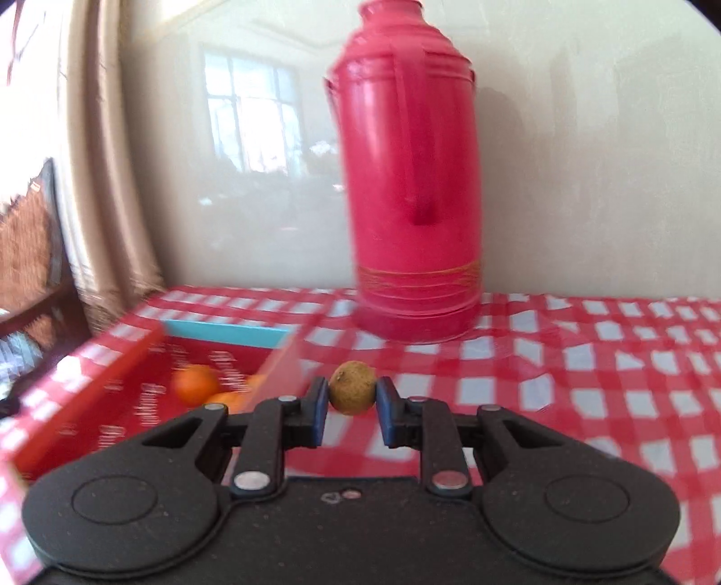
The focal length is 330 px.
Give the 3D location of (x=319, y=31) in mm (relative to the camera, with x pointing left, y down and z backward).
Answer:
(48, -397, -365)

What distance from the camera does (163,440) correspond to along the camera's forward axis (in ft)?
0.231

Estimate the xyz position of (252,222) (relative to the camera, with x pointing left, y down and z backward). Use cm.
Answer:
(16.9, -13.9, -54.2)

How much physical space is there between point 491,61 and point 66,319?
974 mm

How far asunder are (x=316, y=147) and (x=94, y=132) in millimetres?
477

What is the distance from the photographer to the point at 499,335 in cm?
33.0

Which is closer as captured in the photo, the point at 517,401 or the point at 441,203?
the point at 517,401

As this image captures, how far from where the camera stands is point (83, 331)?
2.072 feet

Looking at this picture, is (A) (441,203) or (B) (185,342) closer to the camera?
(A) (441,203)

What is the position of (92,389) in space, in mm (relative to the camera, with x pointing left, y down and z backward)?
(240, 78, -233)

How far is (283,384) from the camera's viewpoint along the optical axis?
262 millimetres

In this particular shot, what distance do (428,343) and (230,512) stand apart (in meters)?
0.310

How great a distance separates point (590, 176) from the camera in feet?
1.109

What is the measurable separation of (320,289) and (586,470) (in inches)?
18.20

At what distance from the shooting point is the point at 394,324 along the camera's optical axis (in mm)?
346

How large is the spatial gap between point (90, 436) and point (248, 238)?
416mm

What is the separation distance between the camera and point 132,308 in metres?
0.606

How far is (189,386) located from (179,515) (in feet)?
0.835

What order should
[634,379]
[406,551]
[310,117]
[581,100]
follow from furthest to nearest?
1. [310,117]
2. [581,100]
3. [634,379]
4. [406,551]

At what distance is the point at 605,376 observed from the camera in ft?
0.801

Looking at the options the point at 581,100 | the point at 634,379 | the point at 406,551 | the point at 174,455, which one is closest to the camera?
the point at 406,551

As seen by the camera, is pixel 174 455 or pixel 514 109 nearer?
pixel 174 455

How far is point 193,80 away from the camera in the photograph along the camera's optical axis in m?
0.454
